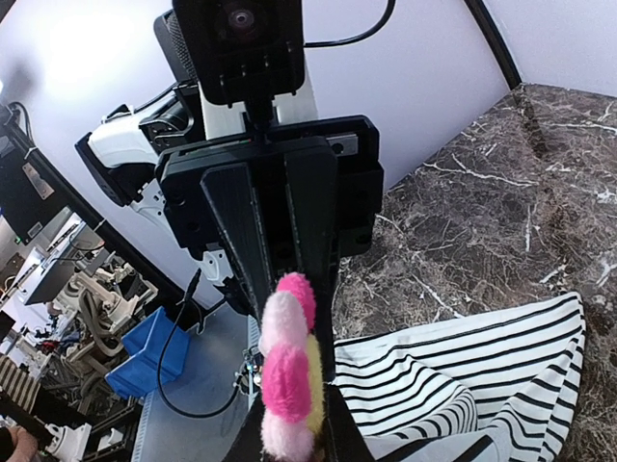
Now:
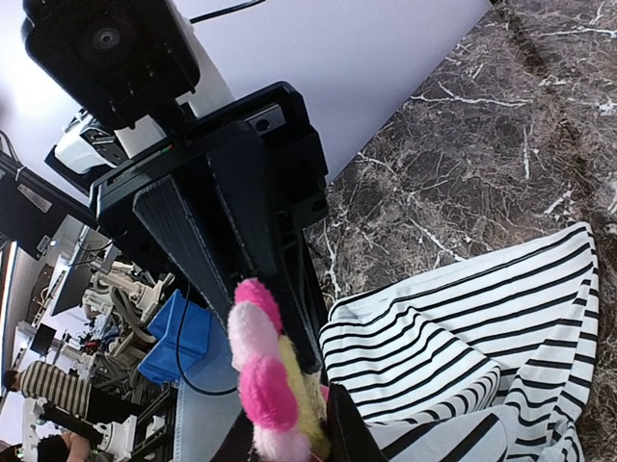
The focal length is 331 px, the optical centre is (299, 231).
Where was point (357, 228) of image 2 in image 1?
[358, 277]
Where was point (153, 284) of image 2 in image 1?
[127, 298]
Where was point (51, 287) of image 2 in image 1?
[19, 277]
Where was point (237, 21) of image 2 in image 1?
hidden
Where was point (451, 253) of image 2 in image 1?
[451, 310]
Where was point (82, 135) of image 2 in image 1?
[142, 126]
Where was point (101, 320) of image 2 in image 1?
[62, 322]
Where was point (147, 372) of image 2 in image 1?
[113, 382]
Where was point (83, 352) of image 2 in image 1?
[38, 350]
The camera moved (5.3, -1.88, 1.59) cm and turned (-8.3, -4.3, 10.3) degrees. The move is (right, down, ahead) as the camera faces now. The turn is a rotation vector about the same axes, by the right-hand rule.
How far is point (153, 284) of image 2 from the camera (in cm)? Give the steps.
Same point in image 1: (127, 298)
Lens distortion: too large to triangulate
Depth: about 136.3 cm
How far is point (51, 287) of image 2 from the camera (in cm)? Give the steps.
Same point in image 1: (19, 277)
Lens distortion: too large to triangulate
Depth: about 334.0 cm
